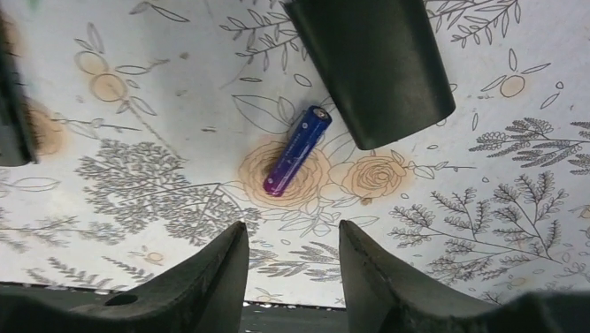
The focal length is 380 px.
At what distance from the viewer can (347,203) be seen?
7.27 inches

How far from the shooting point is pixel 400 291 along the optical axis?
3.01 inches

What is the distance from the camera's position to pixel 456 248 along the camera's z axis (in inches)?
8.32

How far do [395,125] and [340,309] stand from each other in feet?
0.505

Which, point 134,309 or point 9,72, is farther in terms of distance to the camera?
point 9,72

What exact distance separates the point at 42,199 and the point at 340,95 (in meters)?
0.144

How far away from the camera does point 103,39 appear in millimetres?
129

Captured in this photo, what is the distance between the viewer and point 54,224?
0.614 feet

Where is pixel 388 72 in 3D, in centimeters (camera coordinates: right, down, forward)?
(3.2, -3.2, 13.2)

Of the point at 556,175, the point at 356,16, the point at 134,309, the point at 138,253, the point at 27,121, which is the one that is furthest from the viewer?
the point at 138,253

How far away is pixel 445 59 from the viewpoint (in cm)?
13.8

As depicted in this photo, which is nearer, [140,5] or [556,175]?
[140,5]

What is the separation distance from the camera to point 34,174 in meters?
0.166

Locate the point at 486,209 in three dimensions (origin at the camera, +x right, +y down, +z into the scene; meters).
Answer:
(0.097, 0.022, 0.191)

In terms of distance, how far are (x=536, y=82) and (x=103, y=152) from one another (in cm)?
17.4

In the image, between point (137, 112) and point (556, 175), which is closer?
point (137, 112)

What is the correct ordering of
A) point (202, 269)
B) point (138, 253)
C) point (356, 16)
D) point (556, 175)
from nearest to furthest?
point (202, 269) → point (356, 16) → point (556, 175) → point (138, 253)

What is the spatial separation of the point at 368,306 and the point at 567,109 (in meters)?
0.129

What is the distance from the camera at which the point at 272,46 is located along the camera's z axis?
133 mm

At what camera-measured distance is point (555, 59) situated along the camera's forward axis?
140 mm

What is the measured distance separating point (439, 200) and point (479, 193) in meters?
0.019

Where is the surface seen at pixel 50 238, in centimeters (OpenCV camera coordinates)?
(-12.5, 3.7, 19.3)

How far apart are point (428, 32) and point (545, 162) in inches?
3.70
